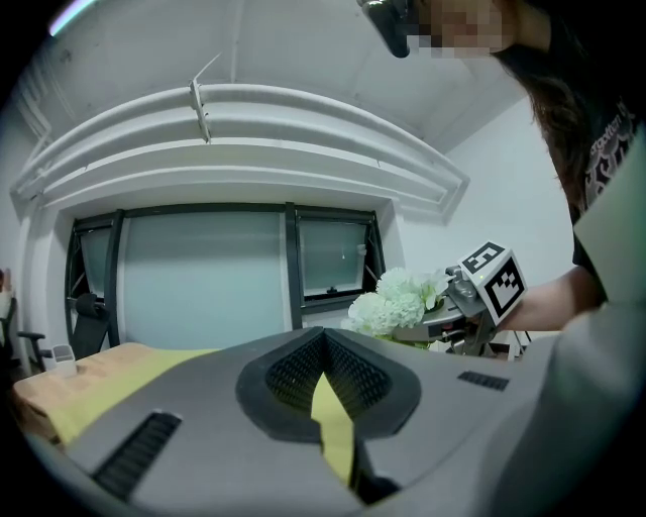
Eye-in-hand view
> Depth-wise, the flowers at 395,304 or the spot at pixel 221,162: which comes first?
the flowers at 395,304
